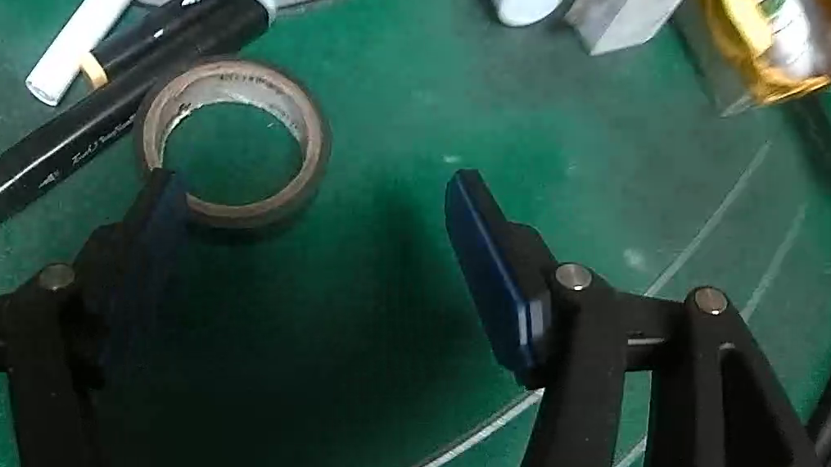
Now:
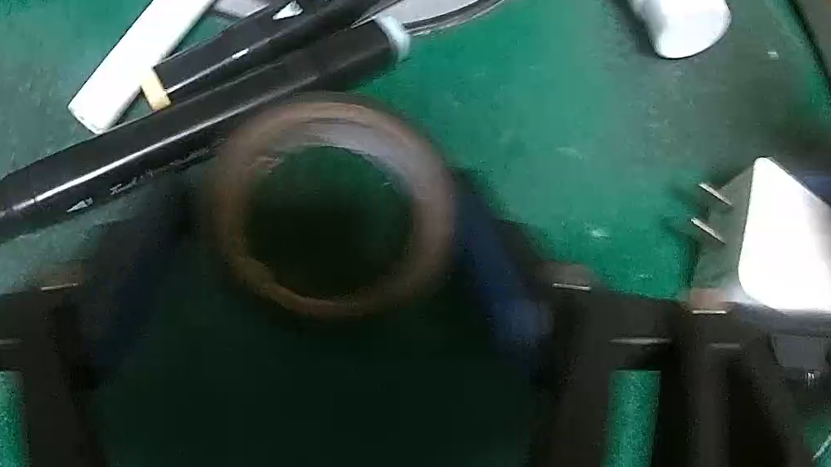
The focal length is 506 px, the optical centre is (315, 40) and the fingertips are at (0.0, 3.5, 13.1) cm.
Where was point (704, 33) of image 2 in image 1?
[542, 3]
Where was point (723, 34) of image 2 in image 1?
[560, 3]
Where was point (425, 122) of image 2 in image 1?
[302, 76]
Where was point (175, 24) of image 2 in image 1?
[106, 15]
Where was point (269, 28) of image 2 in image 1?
[179, 12]
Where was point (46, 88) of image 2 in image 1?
out of view
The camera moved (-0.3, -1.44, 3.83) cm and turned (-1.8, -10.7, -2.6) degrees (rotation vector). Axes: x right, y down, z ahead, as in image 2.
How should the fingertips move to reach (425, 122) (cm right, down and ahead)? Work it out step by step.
Same point in image 1: (302, 76)
Lens distortion: small
With the camera's turn undone = (302, 76) rotated by (1.8, 10.7, 2.6) degrees = (396, 62)
Shift in y = 62 - 122 = -60 px
Pixels from centre = 62 - 40 = 22 px
Depth = (focal length * move down - pixels from centre * move ahead) / shift = (506 * (-1.44) - 22 * 3.83) / (-60) = (-728.64 - 84.26) / (-60) = -812.9 / (-60) = 13.5 cm
Right of the camera = (x - centre x) * depth / focal length = (425 - 315) * 13.5 / 506 = 2.9 cm
Down from the camera = (y - centre y) * depth / focal length = (122 - 40) * 13.5 / 506 = 2.2 cm
From the fingertips = (right, down, depth) - fingertips = (2.9, 2.2, 13.5) - (0.0, 3.5, 13.1) = (2.9, -1.3, 0.4) cm
Is that point where the fingertips would close? maybe
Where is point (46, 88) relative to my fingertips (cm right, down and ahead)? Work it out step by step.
Same point in image 1: out of view, so can't triangulate
Depth ≈ 14.2 cm
Right of the camera ≈ -8.5 cm
Down from the camera ≈ 1.5 cm
From the fingertips = (right, down, depth) - fingertips = (-8.5, 1.5, 14.2) - (0.0, 3.5, 13.1) = (-8.5, -2.0, 1.1) cm
Is that point where the fingertips would close? no
